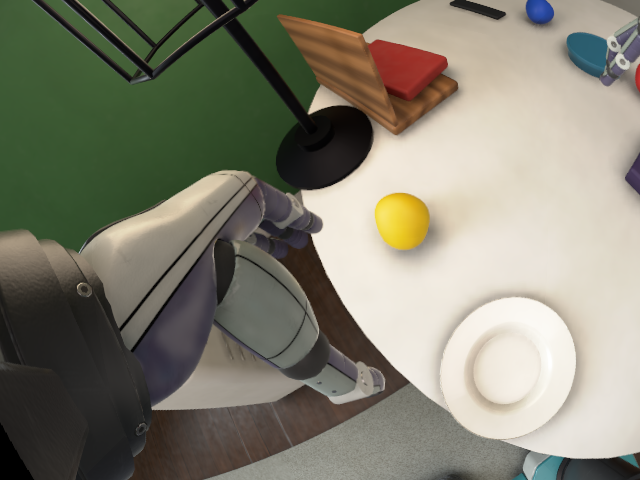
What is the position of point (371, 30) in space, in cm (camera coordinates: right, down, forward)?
(15.3, -62.2, 69.7)

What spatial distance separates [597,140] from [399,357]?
19.72 inches

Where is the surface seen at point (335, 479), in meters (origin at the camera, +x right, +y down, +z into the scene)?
(0.062, 0.957, 0.883)

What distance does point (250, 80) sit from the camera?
2.955 ft

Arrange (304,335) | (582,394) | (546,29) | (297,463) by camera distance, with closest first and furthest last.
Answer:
(304,335)
(582,394)
(546,29)
(297,463)

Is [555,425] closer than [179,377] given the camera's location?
No

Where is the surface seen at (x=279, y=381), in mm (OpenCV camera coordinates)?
(-135, 472, 885)

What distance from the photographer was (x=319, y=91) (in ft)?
2.183

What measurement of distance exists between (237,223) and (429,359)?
34.3cm

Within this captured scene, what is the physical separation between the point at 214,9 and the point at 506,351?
23.41 inches

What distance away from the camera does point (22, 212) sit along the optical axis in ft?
2.311

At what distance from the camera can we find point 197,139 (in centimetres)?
96.6

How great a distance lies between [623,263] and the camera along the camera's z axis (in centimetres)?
24.9

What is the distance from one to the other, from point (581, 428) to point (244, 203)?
17.89 inches

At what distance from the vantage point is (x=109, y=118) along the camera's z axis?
2.384 ft

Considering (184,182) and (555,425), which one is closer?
(555,425)

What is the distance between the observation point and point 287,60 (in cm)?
90.5

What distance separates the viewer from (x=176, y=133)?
0.905 meters

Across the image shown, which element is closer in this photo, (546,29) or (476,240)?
(476,240)

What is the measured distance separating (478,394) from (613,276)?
0.256m

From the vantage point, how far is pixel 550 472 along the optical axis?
446mm

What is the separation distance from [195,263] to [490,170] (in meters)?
0.464

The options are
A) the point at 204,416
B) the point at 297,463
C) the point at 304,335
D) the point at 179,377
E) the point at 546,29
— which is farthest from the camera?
the point at 204,416
